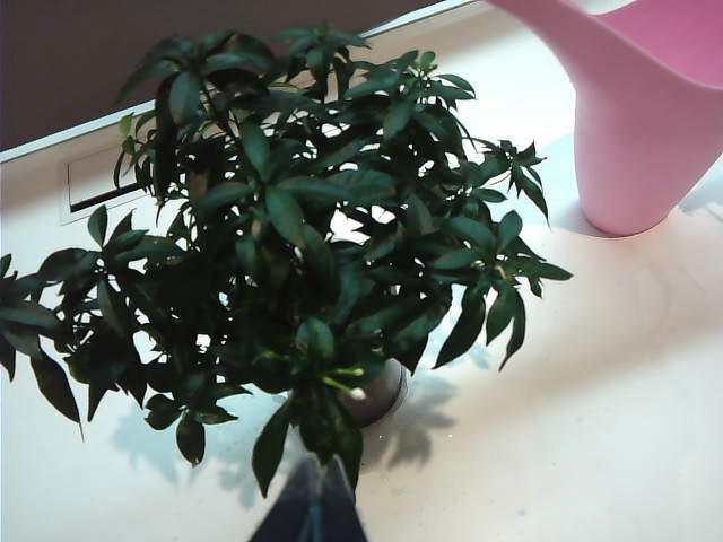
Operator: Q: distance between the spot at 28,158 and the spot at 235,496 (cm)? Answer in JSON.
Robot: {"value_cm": 55.1}
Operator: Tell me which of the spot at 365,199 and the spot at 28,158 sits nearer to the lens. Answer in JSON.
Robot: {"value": "spot at 365,199"}
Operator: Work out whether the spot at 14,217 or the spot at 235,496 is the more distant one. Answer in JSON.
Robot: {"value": "spot at 14,217"}
